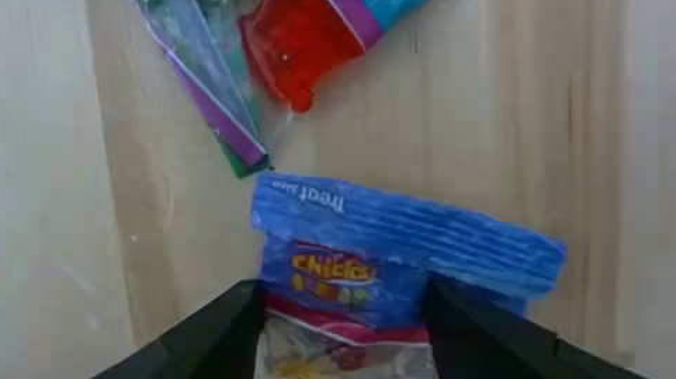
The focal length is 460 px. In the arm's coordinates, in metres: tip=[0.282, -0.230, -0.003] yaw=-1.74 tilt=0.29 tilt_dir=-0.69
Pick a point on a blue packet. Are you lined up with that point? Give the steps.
Blue packet: at (361, 239)
Where the gripper would land: (344, 299)
Offset right in the image ≈ 0.001 m
Offset up in the image ≈ 0.015 m
Image right, in the arm's axes = (cos(yaw), sin(yaw)) = (cos(-1.74), sin(-1.74)) = (-0.168, -0.986)
Image up, in the arm's axes = (-sin(yaw), cos(yaw)) = (0.986, -0.168)
Move = offset right × image right + offset up × image up = 0.001 × (-0.168, -0.986) + 0.015 × (0.986, -0.168) = (0.015, -0.004) m
Target = tip + move = (0.282, -0.230) + (0.015, -0.004) = (0.297, -0.234) m
Distance to move = √(0.015² + (-0.004)²) = 0.016 m
Lined up (within 0.02 m)? 0.016 < 0.02, so yes
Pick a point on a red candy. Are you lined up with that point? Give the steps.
Red candy: at (300, 40)
Where the gripper would land: (344, 299)
Offset right in the image ≈ -0.012 m
Offset up in the image ≈ 0.057 m
Image right, in the arm's axes = (cos(yaw), sin(yaw)) = (cos(-1.74), sin(-1.74)) = (-0.168, -0.986)
Image up, in the arm's axes = (-sin(yaw), cos(yaw)) = (0.986, -0.168)
Move = offset right × image right + offset up × image up = -0.012 × (-0.168, -0.986) + 0.057 × (0.986, -0.168) = (0.058, 0.002) m
Target = tip + move = (0.282, -0.230) + (0.058, 0.002) = (0.340, -0.228) m
Distance to move = √(0.058² + 0.002²) = 0.058 m
Lined up (within 0.02 m)? 0.058 ≥ 0.02, so no
